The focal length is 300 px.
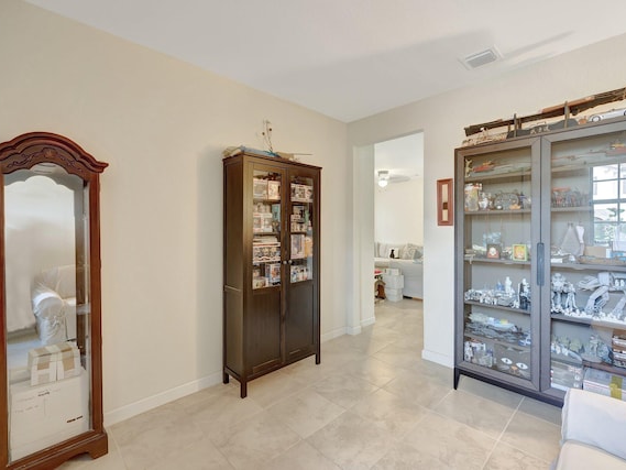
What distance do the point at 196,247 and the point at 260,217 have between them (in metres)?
0.59

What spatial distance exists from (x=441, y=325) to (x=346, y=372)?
3.58ft

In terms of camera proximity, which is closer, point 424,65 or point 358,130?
point 424,65

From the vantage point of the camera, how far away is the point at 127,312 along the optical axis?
219 centimetres

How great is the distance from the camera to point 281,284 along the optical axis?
2.75m

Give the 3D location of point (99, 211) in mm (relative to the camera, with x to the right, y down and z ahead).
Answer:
(-1338, -145, 1882)

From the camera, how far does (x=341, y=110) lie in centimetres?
351

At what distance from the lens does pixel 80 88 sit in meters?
1.99

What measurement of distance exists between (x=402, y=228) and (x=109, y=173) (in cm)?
761

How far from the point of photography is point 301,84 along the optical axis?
286 cm

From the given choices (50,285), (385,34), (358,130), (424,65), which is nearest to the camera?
(50,285)

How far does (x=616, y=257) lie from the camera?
2.06 meters

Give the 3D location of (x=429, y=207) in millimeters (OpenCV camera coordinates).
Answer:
(1211, -286, 3187)

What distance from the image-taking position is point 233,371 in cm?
258

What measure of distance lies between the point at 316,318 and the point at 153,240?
1678 mm

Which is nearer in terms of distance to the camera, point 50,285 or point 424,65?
point 50,285

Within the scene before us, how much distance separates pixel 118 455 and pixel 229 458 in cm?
68

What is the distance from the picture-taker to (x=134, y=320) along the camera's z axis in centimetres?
223

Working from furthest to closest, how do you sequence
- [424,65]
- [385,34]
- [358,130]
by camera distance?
[358,130] → [424,65] → [385,34]

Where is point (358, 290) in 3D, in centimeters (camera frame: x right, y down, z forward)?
(60, 73, 405)

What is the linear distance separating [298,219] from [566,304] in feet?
7.25

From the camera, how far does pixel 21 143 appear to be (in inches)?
61.1

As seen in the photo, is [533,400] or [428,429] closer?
[428,429]
